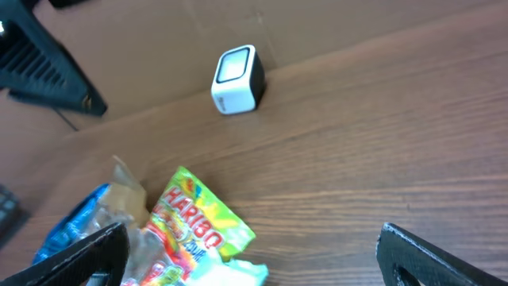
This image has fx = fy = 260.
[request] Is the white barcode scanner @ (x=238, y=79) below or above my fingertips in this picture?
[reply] In the picture, the white barcode scanner @ (x=238, y=79) is above the fingertips.
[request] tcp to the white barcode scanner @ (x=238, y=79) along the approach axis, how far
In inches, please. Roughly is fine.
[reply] About 17 in, forward only.
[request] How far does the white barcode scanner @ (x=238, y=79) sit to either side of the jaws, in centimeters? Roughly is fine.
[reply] That's 3 cm to the left.
